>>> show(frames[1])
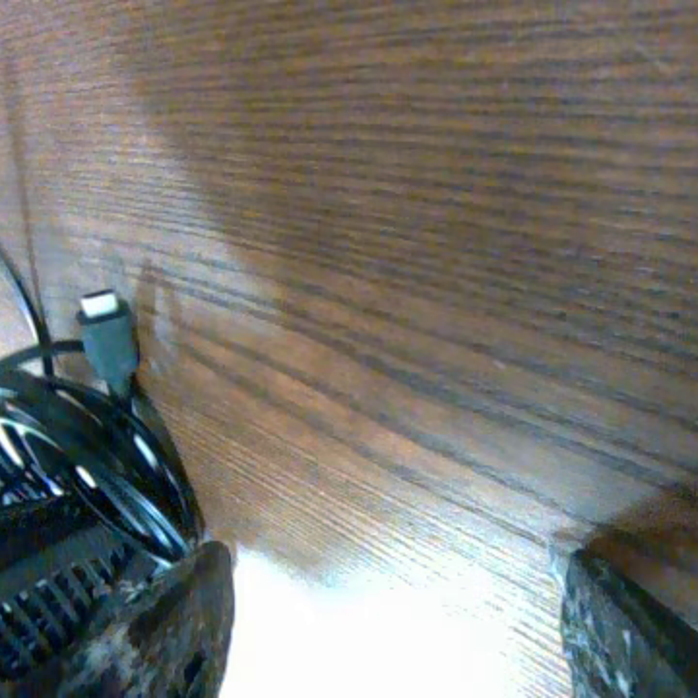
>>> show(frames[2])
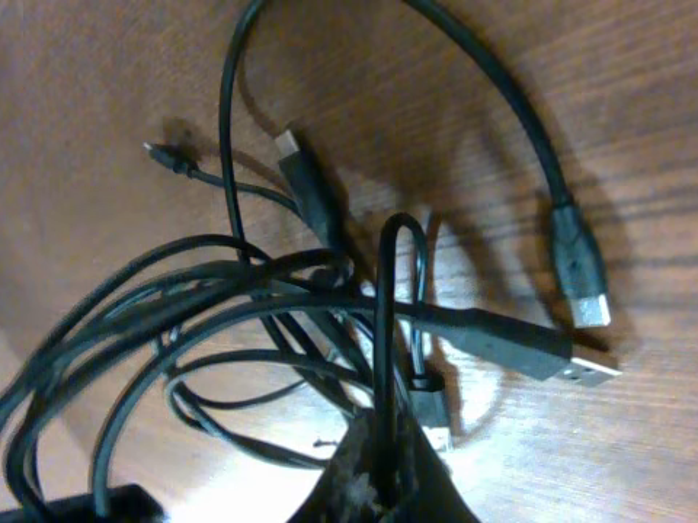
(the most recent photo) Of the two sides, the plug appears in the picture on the right.
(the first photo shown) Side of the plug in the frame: left.
